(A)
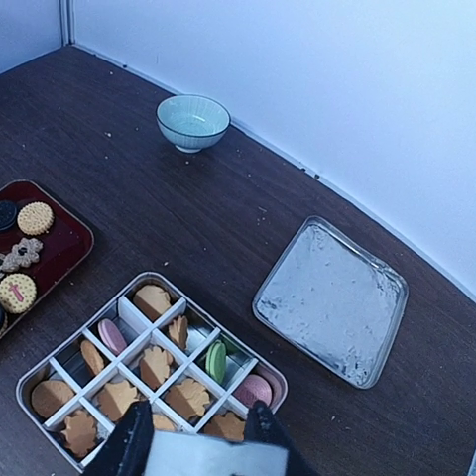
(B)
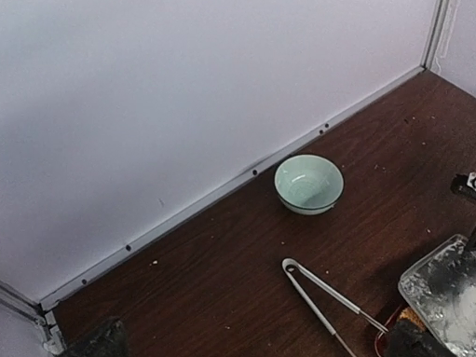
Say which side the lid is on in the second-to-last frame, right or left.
right
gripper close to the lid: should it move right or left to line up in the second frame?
right
